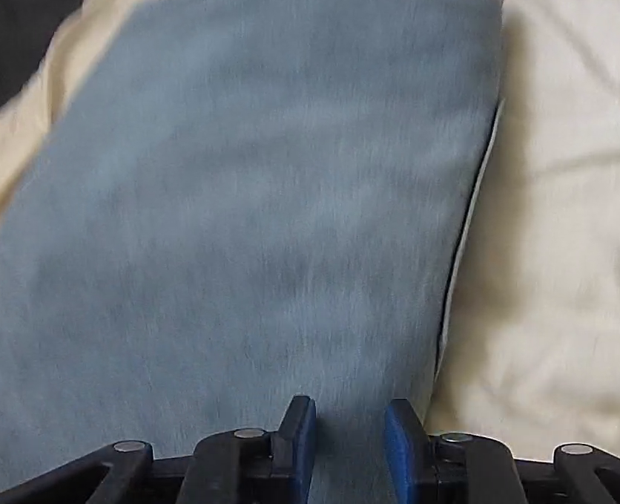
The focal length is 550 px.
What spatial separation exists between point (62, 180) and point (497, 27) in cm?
23.1

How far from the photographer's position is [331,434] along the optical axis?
0.169 m

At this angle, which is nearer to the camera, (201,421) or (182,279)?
(201,421)

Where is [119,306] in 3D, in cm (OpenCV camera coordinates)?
(-8.0, 2.2, 22.3)

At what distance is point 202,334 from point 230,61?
133 millimetres

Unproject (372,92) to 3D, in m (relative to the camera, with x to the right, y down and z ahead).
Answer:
(0.025, -0.067, 0.224)

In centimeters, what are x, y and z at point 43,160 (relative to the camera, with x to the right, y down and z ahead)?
(-15.5, -5.4, 29.2)

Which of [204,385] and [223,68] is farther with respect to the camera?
[223,68]

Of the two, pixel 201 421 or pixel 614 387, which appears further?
pixel 201 421

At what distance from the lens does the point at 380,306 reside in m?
0.184

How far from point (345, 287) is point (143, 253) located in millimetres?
91

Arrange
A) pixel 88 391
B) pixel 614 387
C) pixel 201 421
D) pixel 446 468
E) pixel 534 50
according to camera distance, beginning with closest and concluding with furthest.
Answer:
pixel 446 468
pixel 614 387
pixel 201 421
pixel 88 391
pixel 534 50

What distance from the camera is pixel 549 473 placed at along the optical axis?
0.276 feet

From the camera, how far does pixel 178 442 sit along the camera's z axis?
0.617 feet

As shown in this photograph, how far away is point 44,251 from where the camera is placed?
10.04 inches

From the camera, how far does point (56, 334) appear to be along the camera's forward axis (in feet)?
0.762

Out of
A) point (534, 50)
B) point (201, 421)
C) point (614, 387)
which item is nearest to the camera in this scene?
point (614, 387)

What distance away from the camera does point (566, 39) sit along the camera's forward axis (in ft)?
0.774

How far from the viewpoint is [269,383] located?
0.185m

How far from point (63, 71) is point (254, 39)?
277 mm

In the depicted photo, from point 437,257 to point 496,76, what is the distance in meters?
0.096

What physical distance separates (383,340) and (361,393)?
0.062ft

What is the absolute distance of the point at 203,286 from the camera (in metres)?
0.211
